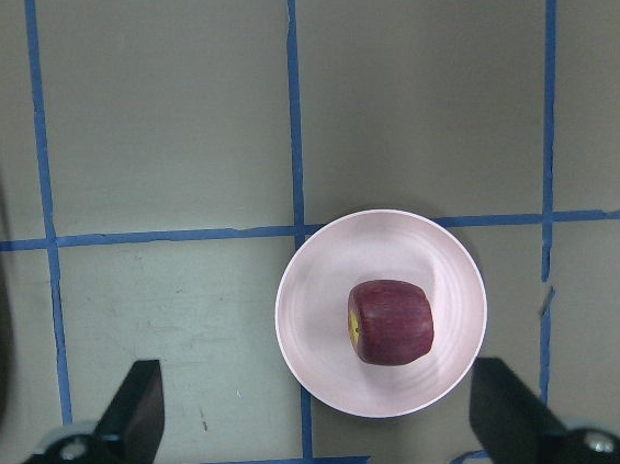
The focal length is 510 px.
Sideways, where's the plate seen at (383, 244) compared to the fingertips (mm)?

81mm to the right

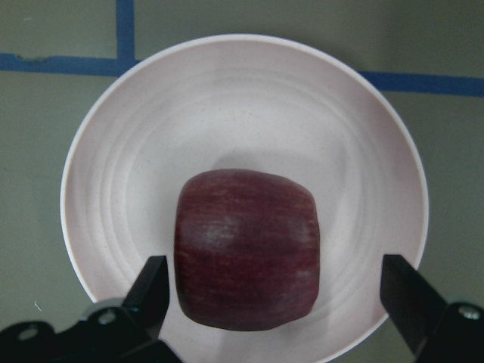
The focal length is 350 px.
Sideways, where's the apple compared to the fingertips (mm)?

11mm to the left

